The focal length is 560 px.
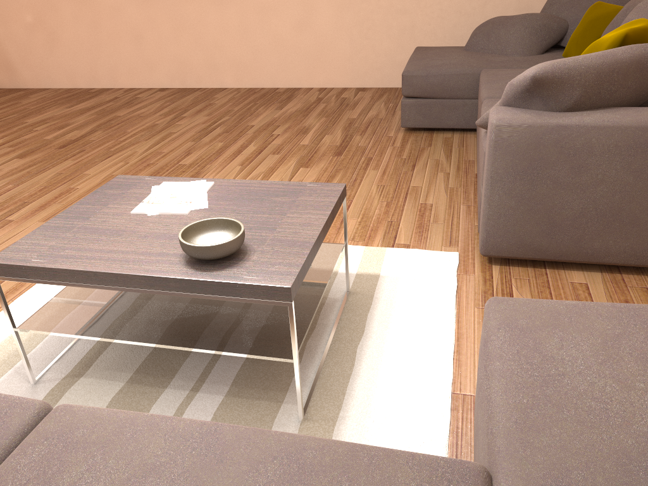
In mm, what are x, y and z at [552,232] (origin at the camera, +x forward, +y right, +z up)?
(2658, 1084, 49)

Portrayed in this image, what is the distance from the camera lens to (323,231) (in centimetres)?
206

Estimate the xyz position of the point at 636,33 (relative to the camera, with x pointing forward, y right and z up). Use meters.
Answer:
(2.78, 1.55, 1.04)

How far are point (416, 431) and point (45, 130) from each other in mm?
5222

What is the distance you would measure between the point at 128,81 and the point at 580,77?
631 cm

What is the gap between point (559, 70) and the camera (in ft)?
7.86

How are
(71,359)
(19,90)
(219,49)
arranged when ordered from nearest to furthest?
(71,359)
(219,49)
(19,90)

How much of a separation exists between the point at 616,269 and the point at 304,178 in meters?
2.15

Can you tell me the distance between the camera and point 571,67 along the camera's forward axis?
7.88ft

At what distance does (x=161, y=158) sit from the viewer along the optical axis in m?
4.67

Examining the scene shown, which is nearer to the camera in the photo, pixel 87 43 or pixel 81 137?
pixel 81 137

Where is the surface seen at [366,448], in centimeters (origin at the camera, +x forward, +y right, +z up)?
(115, 9, -42)

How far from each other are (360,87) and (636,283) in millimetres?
4661

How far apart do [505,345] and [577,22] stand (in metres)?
4.34

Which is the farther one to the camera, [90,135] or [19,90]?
[19,90]

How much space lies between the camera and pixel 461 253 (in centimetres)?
297

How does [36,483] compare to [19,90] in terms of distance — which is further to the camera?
[19,90]

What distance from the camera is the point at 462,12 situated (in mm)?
6065

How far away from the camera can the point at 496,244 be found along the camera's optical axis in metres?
2.75

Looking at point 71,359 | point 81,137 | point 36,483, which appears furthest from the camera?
point 81,137

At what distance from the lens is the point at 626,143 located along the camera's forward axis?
2.40 metres

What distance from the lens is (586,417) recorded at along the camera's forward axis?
45.5 inches

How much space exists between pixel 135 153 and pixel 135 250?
10.3ft
